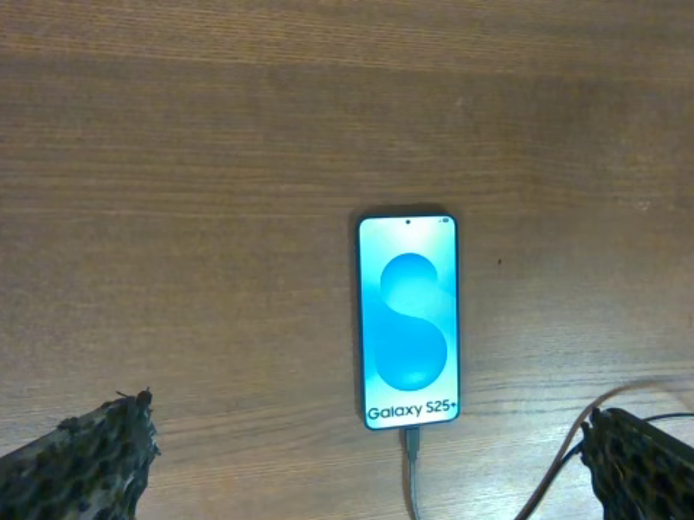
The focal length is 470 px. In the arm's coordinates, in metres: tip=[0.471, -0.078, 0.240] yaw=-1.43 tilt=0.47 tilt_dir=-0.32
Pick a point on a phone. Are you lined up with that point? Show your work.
Phone: pixel (408, 244)
Spot straight below the gripper: (300, 296)
Offset right in the image ~ 0.076 m
Offset up in the image ~ 0.038 m
Image right, in the arm's axes = (cos(yaw), sin(yaw)) = (cos(-1.43), sin(-1.43)) = (0.140, -0.990)
Image up, in the arm's axes = (-sin(yaw), cos(yaw)) = (0.990, 0.140)
Move = offset right * image right + offset up * image up = 0.076 * (0.140, -0.990) + 0.038 * (0.990, 0.140) = (0.048, -0.070) m
Goal = tip + move = (0.471, -0.078) + (0.048, -0.070) = (0.519, -0.148) m
Distance to move = sqrt(0.048**2 + (-0.070)**2) = 0.085 m
Lined up (within 0.02 m)? 0.085 >= 0.02, so no
